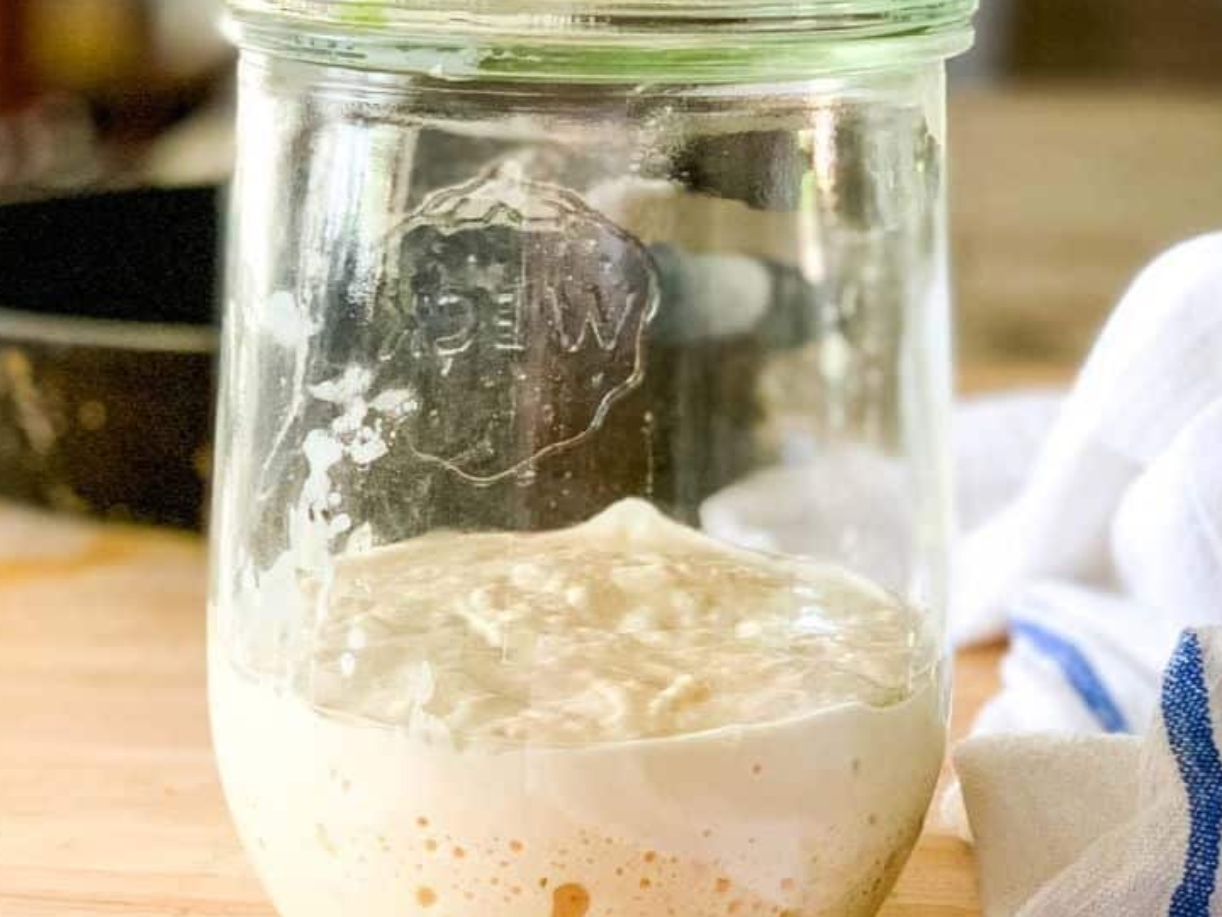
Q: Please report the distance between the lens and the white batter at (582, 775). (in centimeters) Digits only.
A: 47.3
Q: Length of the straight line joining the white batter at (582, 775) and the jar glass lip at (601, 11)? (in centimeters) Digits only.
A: 10.2
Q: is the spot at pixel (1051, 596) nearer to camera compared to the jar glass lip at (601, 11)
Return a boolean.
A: false
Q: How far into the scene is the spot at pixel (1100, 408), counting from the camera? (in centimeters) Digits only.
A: 61.0
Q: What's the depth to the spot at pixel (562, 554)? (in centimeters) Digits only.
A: 52.5
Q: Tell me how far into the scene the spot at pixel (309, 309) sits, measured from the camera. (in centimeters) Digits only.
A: 50.6
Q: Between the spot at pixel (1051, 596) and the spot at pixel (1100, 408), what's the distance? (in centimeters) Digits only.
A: 4.7
